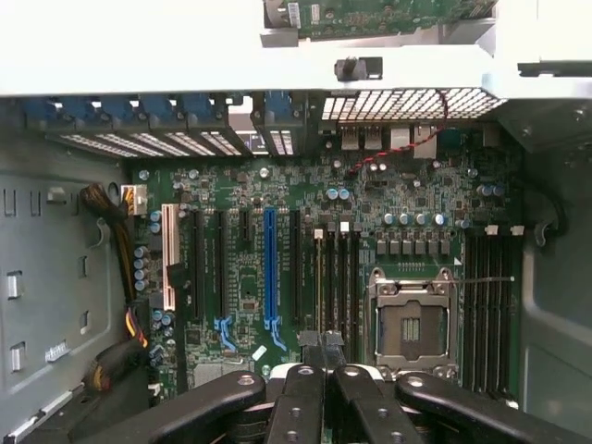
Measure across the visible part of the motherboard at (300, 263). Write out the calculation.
True size ≈ 31.2 cm
Opposite edges: (136, 267), (516, 259)
Size in the image = sqrt((516 - 136)^2 + (267 - 259)^2) = 380 px
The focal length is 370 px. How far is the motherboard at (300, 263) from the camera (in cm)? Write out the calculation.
Depth = focal length * true size / size in the image = 370 * 31.2 / 380 = 30.4 cm
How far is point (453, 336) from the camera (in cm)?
30.1
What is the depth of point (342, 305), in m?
0.299
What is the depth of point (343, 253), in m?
0.298
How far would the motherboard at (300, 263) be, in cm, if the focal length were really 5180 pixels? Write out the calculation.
Depth = focal length * true size / size in the image = 5180 * 31.2 / 380 = 425.3 cm
